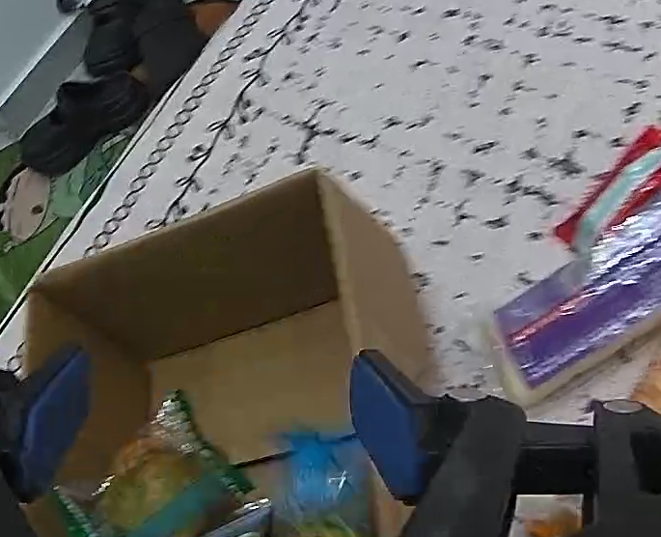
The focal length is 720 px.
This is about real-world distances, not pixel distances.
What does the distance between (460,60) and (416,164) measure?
7.1 cm

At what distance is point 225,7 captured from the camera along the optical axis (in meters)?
1.28

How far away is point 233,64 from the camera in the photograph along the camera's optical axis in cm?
46.6

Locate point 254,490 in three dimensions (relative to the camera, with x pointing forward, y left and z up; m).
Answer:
(0.321, 0.033, -0.103)

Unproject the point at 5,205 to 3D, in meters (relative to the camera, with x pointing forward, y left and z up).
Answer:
(1.240, 0.601, 0.110)

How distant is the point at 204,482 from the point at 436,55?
0.27m

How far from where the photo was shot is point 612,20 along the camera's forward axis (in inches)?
14.46

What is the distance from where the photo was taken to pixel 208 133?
1.474 feet

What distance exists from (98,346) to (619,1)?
0.34 metres

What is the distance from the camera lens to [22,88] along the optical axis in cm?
130.6

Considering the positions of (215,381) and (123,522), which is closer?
(123,522)

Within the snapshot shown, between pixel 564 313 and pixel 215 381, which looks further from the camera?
pixel 215 381

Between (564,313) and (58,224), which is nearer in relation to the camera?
(564,313)

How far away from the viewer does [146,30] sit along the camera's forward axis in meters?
1.24

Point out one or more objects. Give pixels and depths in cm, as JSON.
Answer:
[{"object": "purple packet", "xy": [623, 296], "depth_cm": 27.4}, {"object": "green-edged cake packet", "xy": [160, 489], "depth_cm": 29.2}, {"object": "blue plum packet", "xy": [319, 484], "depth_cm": 28.7}]

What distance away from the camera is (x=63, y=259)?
1.450 feet

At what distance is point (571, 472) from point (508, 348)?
0.685ft

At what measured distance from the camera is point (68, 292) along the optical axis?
1.051ft
